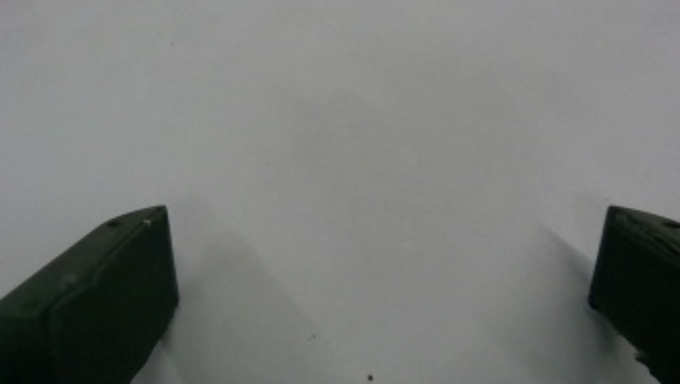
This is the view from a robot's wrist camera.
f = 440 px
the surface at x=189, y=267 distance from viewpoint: 4.0in
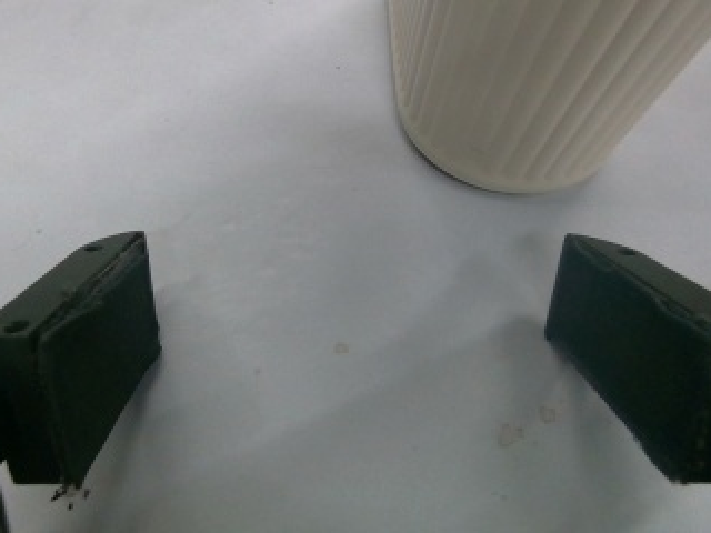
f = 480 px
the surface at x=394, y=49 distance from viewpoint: 5.3in
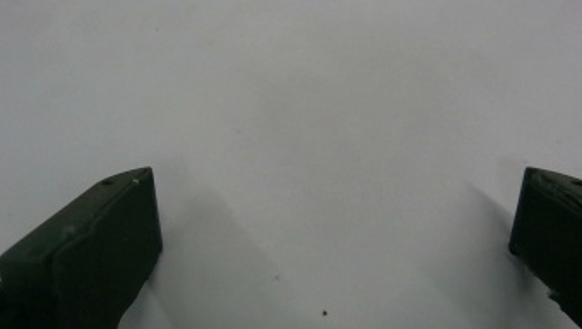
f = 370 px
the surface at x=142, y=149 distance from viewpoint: 4.4in
